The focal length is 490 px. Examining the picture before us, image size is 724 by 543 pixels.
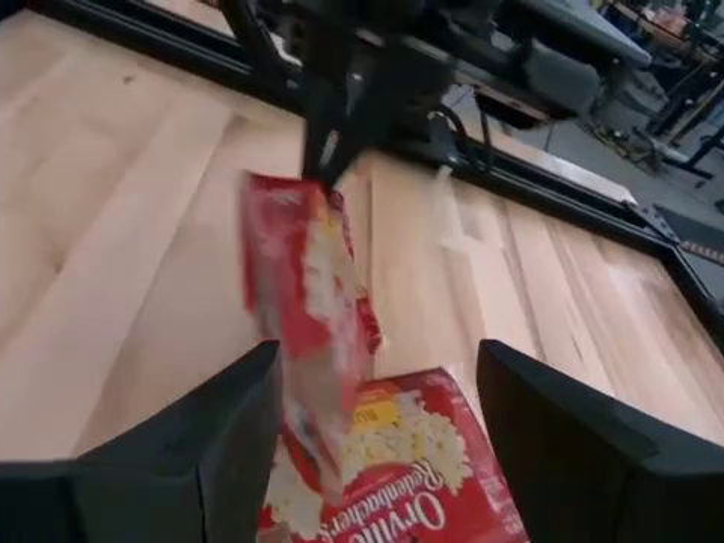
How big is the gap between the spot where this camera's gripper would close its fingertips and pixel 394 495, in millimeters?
147

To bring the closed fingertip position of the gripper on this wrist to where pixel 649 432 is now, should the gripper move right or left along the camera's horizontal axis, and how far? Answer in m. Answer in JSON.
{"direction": "right", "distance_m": 0.033}

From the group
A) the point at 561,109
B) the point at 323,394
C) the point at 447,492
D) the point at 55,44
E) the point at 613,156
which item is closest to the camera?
the point at 323,394

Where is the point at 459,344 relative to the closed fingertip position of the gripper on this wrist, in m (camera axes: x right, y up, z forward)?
(0.063, -0.033, 0.243)

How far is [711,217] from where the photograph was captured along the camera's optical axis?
3.595m

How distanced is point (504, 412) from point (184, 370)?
0.195 m

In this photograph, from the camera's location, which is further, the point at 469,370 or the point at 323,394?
the point at 469,370

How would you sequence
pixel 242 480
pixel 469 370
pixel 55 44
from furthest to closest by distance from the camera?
pixel 55 44 > pixel 469 370 > pixel 242 480

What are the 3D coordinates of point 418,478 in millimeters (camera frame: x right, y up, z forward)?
(27, -101, 240)

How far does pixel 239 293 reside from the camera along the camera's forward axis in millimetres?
299

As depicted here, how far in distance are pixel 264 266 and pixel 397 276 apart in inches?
8.37

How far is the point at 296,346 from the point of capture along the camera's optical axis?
0.568 feet

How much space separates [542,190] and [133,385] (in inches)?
19.62

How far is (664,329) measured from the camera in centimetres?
49.6

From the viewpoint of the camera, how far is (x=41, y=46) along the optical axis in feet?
1.307

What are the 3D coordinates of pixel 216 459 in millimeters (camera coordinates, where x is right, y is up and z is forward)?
(-19, -24, 63)

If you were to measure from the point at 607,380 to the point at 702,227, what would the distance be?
11.981ft

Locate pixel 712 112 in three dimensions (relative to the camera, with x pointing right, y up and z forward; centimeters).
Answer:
(277.1, 125.9, 398.8)

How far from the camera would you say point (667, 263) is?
23.78 inches

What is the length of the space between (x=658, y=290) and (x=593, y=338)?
0.182 meters

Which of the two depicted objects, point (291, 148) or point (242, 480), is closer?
point (242, 480)

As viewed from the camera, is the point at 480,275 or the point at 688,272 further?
the point at 688,272

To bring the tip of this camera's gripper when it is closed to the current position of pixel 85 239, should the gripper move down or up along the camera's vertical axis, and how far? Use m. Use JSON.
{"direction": "up", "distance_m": 0.038}

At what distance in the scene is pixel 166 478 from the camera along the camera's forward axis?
0.163 feet

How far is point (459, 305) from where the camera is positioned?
38.5 cm

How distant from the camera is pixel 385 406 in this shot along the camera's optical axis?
0.266 metres

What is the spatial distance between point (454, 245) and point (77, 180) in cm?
30.1
